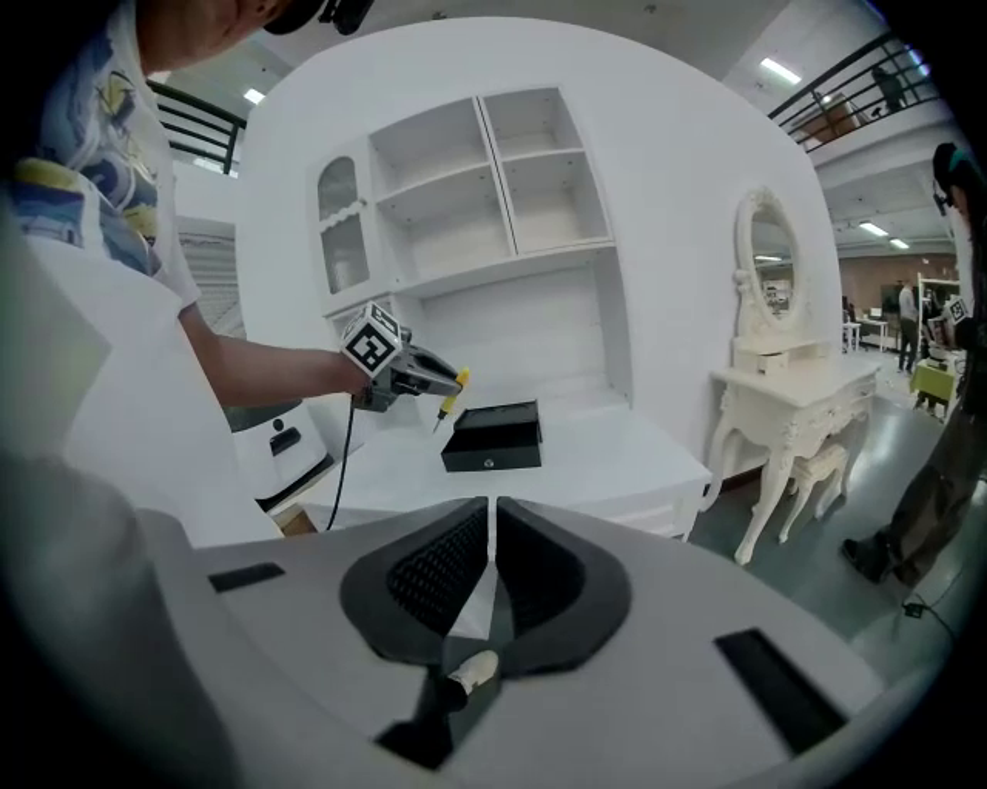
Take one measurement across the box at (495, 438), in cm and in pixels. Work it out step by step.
Real span ≈ 25.2 cm
Edge pixels: (446, 444), (540, 433)
Span in the image = √((540 - 446)² + (444 - 433)²) = 95 px
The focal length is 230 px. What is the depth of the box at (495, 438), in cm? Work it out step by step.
Depth = focal length × real span / span in the image = 230 × 25.2 / 95 = 61.0 cm
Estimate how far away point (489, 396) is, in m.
0.974
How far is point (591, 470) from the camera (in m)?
0.453
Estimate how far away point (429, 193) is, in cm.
62.2
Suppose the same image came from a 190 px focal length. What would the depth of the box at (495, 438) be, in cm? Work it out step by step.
Depth = focal length × real span / span in the image = 190 × 25.2 / 95 = 50.4 cm
